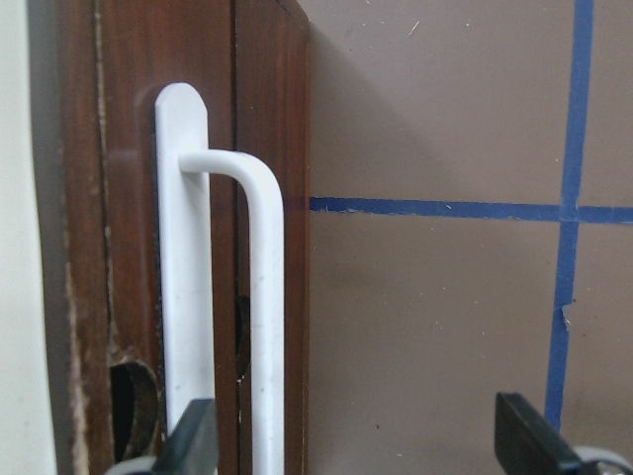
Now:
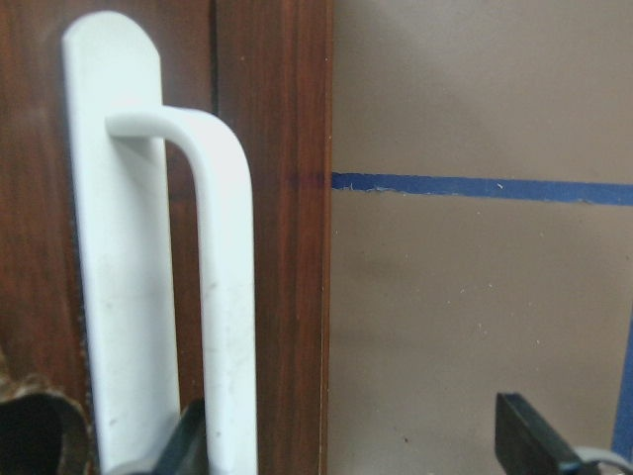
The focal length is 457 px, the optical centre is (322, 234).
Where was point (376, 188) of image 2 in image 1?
[347, 210]
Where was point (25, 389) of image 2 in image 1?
[126, 357]
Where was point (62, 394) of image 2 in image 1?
[145, 364]
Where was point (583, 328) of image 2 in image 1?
[517, 319]
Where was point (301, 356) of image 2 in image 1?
[288, 355]
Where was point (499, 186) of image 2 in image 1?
[448, 207]
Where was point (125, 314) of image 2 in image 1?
[186, 304]
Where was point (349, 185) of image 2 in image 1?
[325, 207]
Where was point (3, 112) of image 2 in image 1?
[122, 156]
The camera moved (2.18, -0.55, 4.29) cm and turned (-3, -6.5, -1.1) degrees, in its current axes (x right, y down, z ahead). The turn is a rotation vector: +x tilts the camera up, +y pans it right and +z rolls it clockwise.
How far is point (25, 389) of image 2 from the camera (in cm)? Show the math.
Same point in image 1: (126, 357)
Lens distortion: small
With the camera's turn undone = (126, 357) rotated by (3, 6.5, 1.1) degrees = (185, 324)
Shift in x = 185 - 25 = 160 px
Pixels from centre = 185 - 322 = -137 px
Depth = (focal length * move right - pixels from centre * move ahead) / shift = (457 * 2.18 - (-137) * 4.29) / 160 = (996.26 - (-587.73)) / 160 = 1583.99 / 160 = 9.9 cm
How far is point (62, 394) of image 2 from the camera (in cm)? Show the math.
Same point in image 1: (145, 364)
Lens distortion: small
With the camera's turn undone = (145, 364) rotated by (3, 6.5, 1.1) degrees = (202, 332)
Shift in x = 202 - 62 = 140 px
Pixels from centre = 202 - 322 = -120 px
Depth = (focal length * move right - pixels from centre * move ahead) / shift = (457 * 2.18 - (-120) * 4.29) / 140 = (996.26 - (-514.8)) / 140 = 1511.06 / 140 = 10.8 cm
